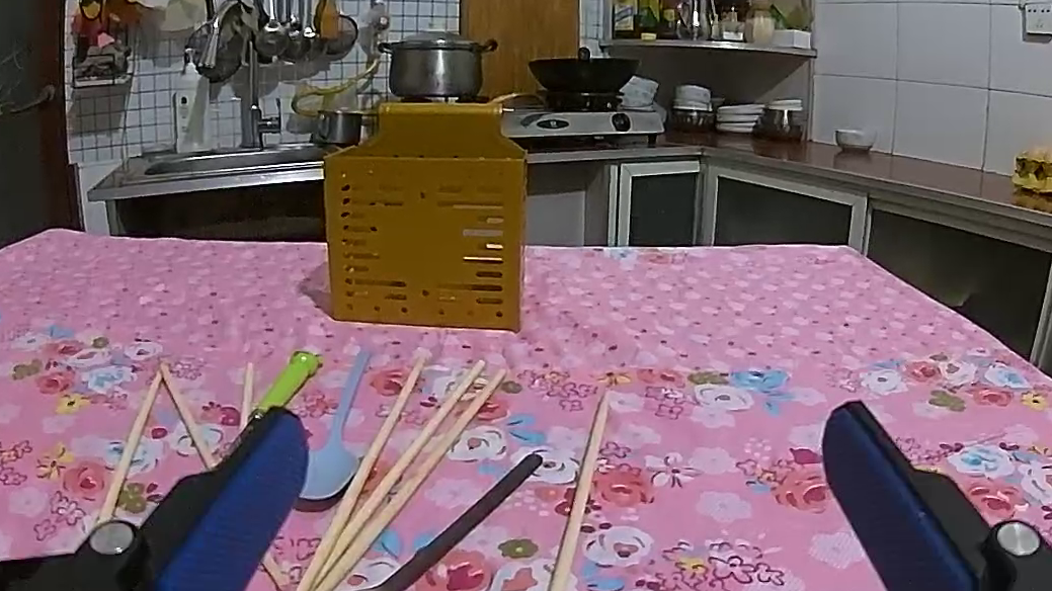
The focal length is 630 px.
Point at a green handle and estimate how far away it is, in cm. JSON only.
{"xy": [286, 381], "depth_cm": 35.0}
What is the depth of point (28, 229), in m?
1.320
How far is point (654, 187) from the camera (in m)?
1.663
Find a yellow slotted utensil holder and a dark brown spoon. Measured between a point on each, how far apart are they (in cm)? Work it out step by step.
Yellow slotted utensil holder: at (425, 235), depth ≈ 45.7 cm
Dark brown spoon: at (417, 572), depth ≈ 21.9 cm
Difference across the image ≈ 13.9 cm
Depth difference = 45.7 - 21.9 = 23.8 cm
Total distance = sqrt(difference across the image^2 + depth difference^2) = sqrt(13.9^2 + 23.8^2) = 27.6 cm
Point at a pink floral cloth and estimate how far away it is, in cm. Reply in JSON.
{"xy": [762, 400], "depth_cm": 36.8}
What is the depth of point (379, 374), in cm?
38.6
